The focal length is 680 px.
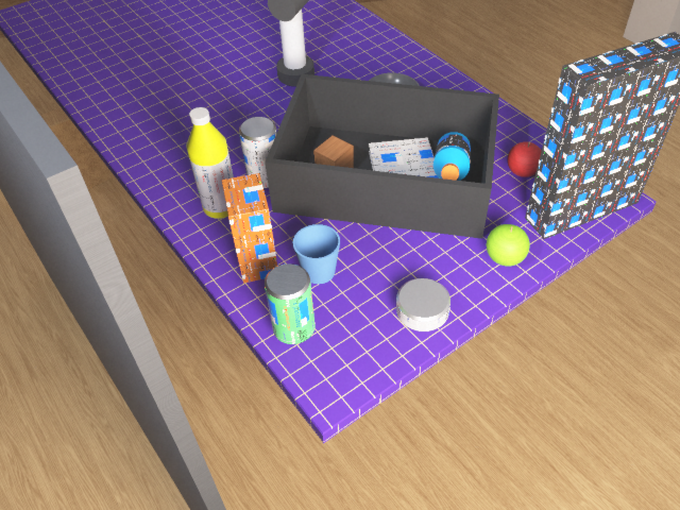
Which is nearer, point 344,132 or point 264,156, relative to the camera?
point 264,156

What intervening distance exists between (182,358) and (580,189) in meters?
1.409

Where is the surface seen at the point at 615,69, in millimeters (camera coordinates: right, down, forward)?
(395, -266, 957)

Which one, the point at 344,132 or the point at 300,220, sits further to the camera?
the point at 344,132

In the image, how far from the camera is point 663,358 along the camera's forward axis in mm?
2052

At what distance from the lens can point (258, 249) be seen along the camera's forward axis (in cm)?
107.9

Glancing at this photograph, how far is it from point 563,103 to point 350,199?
38.4 centimetres

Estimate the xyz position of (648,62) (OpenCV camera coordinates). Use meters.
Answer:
(0.448, -0.280, 0.966)

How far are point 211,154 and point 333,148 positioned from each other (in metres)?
0.233

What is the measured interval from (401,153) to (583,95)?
0.422 metres

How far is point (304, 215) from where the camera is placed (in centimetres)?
122.7

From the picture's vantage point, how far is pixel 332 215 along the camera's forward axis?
3.977 feet

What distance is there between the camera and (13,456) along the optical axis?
1927mm

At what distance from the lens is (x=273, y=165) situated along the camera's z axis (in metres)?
1.149

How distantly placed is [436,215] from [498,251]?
0.129 meters

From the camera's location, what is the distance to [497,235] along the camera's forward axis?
1.102m

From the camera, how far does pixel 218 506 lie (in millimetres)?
863

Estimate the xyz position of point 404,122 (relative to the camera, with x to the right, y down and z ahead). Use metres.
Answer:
(0.127, -0.262, 1.336)

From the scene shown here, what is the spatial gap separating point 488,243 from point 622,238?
1.475 metres

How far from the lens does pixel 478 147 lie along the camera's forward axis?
1335mm
